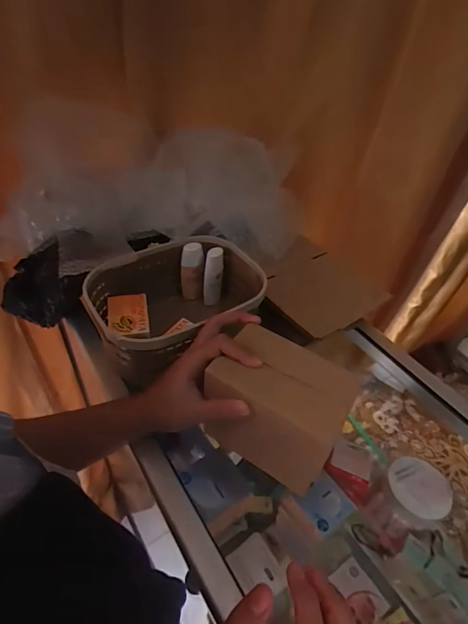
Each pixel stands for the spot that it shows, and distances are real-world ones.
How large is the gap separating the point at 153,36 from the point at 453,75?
0.531 m

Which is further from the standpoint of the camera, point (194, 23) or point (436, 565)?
point (436, 565)

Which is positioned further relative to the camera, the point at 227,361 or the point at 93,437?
the point at 93,437

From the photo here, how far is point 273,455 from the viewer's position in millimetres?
392

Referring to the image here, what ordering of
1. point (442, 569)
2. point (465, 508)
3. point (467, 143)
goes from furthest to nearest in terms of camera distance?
point (465, 508)
point (467, 143)
point (442, 569)

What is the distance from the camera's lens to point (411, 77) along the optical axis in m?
0.647

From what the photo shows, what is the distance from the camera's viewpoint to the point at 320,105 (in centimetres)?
64.0

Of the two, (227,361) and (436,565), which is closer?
(227,361)

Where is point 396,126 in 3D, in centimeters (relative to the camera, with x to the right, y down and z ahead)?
(31.3, -35.9, 72.9)

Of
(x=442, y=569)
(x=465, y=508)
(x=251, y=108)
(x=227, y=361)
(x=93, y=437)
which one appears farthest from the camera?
(x=465, y=508)

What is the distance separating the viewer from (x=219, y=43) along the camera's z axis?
427mm

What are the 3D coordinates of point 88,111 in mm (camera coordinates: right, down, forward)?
(-257, -353, 665)

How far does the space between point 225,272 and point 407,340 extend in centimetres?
106.2

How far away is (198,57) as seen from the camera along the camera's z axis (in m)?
0.466

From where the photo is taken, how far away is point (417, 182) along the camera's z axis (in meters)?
0.853

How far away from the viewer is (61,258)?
506mm

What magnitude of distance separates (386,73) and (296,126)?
0.163 meters

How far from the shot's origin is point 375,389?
1.662m

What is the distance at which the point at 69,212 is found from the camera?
0.563m

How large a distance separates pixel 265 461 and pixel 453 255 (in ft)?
3.468

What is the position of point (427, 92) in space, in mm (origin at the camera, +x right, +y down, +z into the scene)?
(347, -395, 679)

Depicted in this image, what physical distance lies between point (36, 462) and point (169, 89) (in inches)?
21.40

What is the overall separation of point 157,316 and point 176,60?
0.347 m
